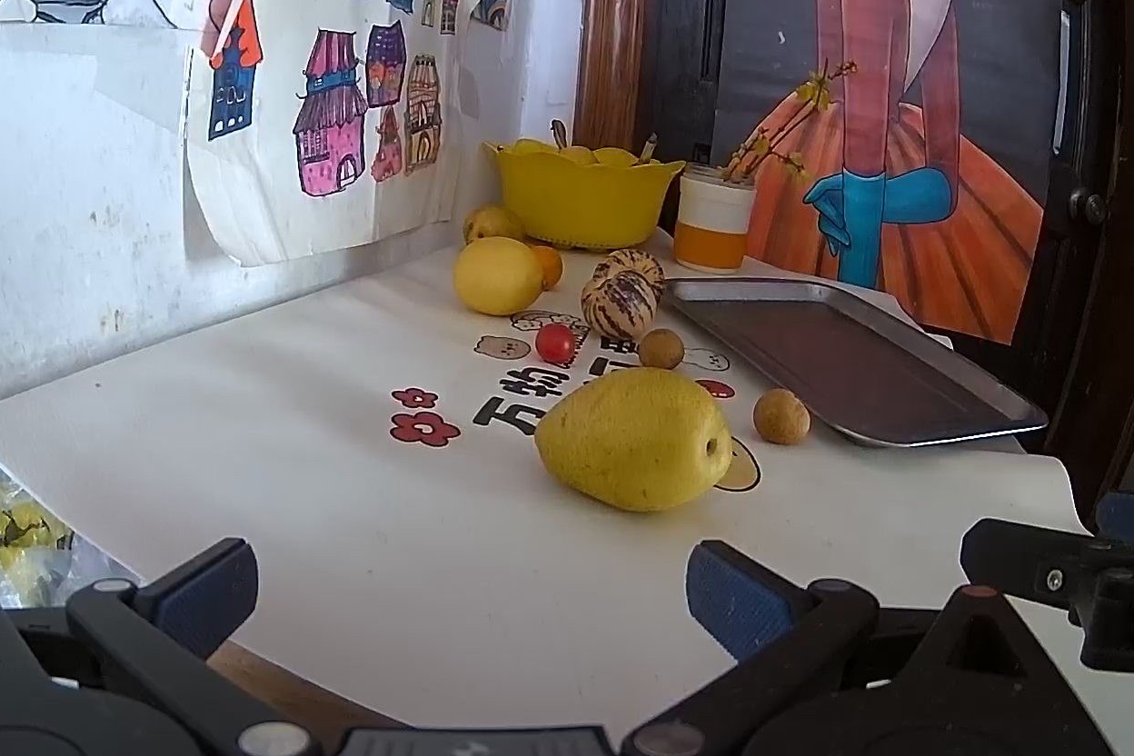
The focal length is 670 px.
**Give me the longest visible dimension of the yellow bowl.
(A) 8.6 cm (B) 4.5 cm (C) 16.7 cm**
C

**quick check: the lemon or the plastic bag closer to cam?
(A) the plastic bag (B) the lemon**
A

**Not the pixel distance, the real one: how far is the large yellow pear at pixel (635, 439) from the yellow bowl at pixel (581, 203)?
(A) 22.8 cm (B) 5.8 cm (C) 11.5 cm (D) 45.1 cm**
D

**For a two-finger grasp, how wide is the yellow bowl?
(A) 10.0 cm (B) 4.6 cm (C) 21.7 cm (D) 2.1 cm**
A

**What gripper opening do I need for the lemon?
(A) 4.1 cm (B) 6.0 cm**
B

**Estimate depth: the large yellow pear.
(A) 22.6 cm (B) 15.7 cm (C) 10.9 cm**
A

**What depth would a depth sensor at the camera report for the red cherry tomato?
(A) 79.2 cm (B) 38.0 cm**
B

